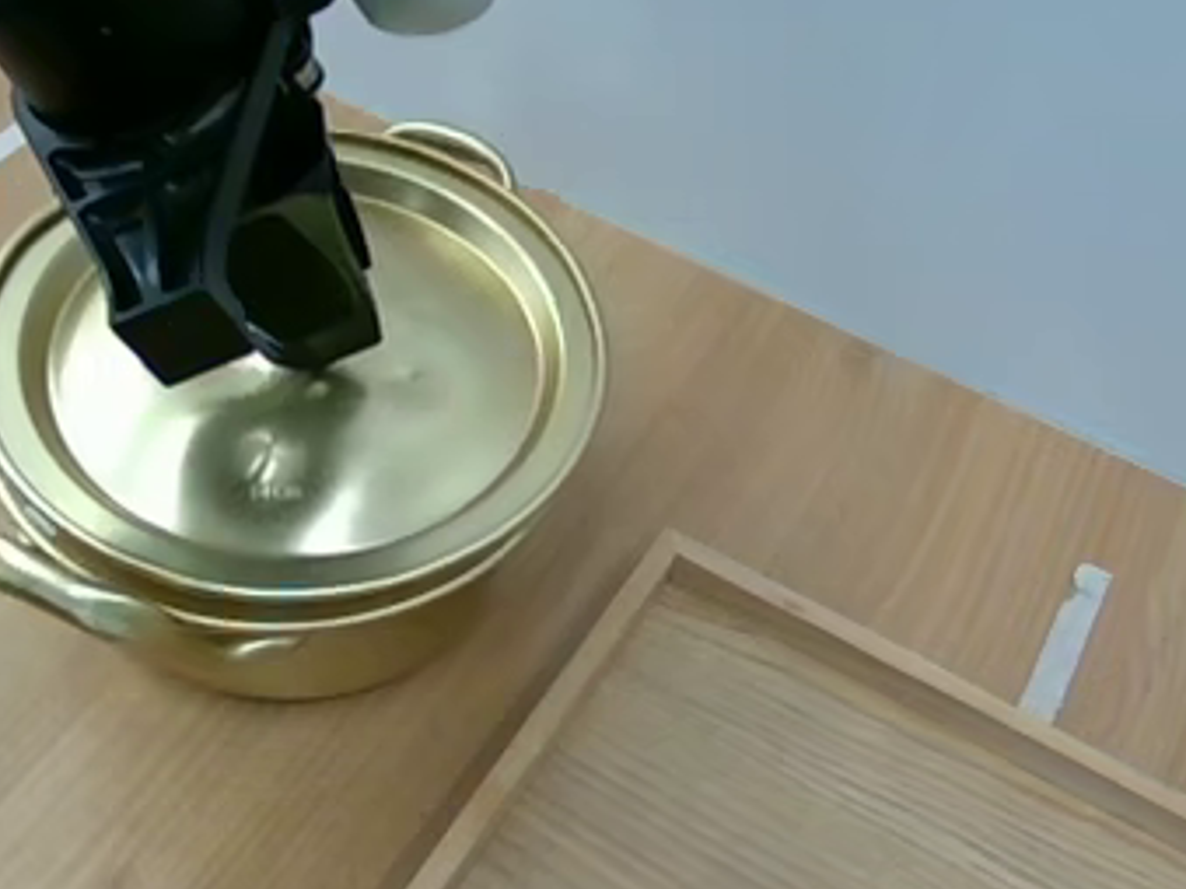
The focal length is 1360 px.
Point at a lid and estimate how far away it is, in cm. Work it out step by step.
Pixel: (260, 481)
Edges: (0, 461), (590, 298)
Apparent span = sqrt((590 - 0)^2 + (461 - 298)^2) = 612 px
True span ≈ 17.2 cm
Depth = focal length * true span / apparent span = 1360 * 17.2 / 612 = 38.2 cm
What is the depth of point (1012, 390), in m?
0.50
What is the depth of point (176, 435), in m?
0.36
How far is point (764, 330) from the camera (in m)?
0.52
